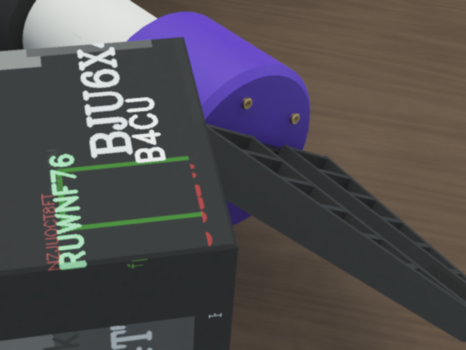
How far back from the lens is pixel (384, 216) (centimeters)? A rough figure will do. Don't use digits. forty-one centimetres
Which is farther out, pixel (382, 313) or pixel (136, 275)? pixel (382, 313)
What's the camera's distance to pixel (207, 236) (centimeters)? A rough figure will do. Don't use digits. twenty-two centimetres
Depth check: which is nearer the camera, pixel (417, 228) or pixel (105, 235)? pixel (105, 235)
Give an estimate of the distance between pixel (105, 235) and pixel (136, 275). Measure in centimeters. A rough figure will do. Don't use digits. one centimetre
